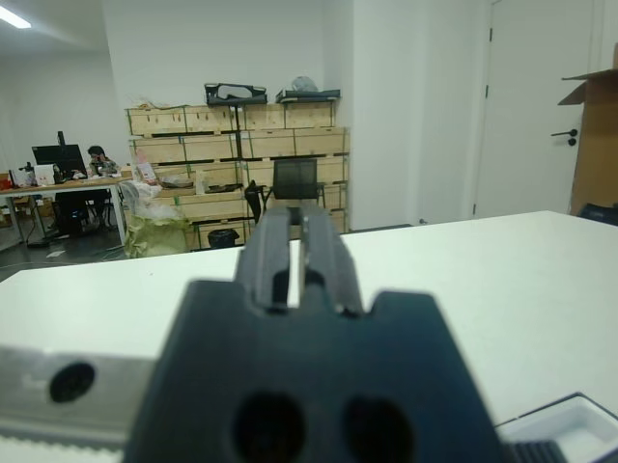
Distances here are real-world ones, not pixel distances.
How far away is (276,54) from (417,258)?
10.161 ft

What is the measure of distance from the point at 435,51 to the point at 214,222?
2537mm

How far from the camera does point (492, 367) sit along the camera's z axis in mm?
282

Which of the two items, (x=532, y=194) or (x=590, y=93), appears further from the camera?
(x=532, y=194)

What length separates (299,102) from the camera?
9.149 ft

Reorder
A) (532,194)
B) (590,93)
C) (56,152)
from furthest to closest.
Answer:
(56,152) → (532,194) → (590,93)

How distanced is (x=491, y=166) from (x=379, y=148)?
3.332 ft

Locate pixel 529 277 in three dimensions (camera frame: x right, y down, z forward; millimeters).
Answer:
(384, 72, 456)

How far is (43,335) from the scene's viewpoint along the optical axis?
1.231ft

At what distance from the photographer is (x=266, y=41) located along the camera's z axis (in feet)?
9.584

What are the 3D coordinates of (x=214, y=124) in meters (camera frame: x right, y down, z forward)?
(-0.734, -1.025, 2.709)

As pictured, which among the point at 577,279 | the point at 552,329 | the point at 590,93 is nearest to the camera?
the point at 552,329

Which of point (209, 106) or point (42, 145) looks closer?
point (209, 106)

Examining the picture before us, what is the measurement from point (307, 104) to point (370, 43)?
2.414 feet

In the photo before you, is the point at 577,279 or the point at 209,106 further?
the point at 209,106

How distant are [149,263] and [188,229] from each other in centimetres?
201.1

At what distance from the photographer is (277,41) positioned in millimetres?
2936

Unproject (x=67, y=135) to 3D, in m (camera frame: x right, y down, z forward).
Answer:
(-2.637, -1.140, 3.313)

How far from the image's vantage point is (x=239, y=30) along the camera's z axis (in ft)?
9.385

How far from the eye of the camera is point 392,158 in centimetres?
279.9

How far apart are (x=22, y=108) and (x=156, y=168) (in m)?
2.013

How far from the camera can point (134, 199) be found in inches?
92.95

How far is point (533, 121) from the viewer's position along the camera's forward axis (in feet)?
7.111
